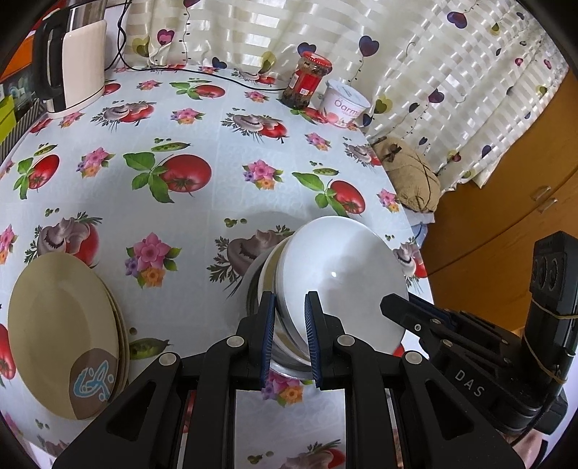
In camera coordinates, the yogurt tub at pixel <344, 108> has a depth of 41.9 centimeters.
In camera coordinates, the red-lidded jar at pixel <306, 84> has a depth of 37.7 centimeters.
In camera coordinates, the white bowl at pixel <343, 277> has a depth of 17.9 centimeters.
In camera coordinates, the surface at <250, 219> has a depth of 25.5 centimeters.
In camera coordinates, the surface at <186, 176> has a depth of 24.7 centimeters.
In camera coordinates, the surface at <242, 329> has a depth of 8.9 centimeters.
